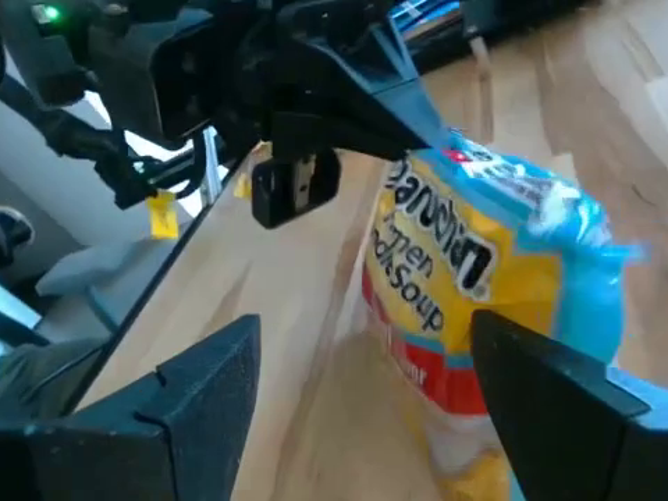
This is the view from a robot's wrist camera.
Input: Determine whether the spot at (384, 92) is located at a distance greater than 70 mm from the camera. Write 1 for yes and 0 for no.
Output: 1
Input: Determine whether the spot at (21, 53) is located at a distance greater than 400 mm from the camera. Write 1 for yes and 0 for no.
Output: 0
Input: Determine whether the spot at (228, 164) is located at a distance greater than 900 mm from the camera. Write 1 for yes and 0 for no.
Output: 0
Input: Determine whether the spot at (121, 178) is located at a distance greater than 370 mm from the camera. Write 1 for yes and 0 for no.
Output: 1
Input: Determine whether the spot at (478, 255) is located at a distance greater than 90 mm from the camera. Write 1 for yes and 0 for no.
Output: 1
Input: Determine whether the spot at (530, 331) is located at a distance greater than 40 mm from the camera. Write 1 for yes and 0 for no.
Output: 1
